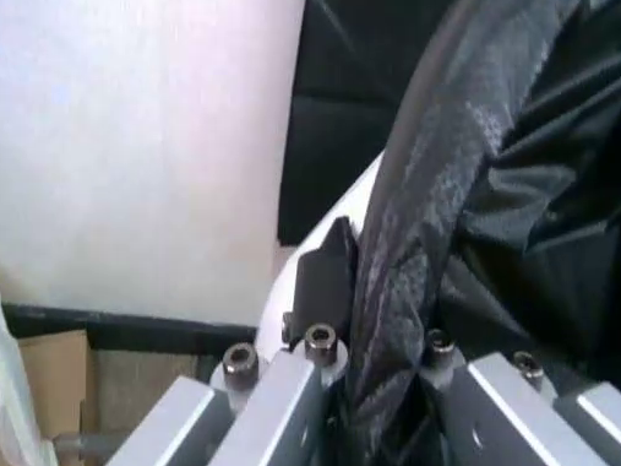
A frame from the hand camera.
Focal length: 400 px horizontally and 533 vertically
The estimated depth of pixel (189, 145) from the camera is 372 mm.
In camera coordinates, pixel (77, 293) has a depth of 458 mm.
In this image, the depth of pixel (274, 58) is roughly 334 mm.
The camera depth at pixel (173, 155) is 376 mm.
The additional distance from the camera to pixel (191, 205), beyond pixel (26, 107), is 73 mm.
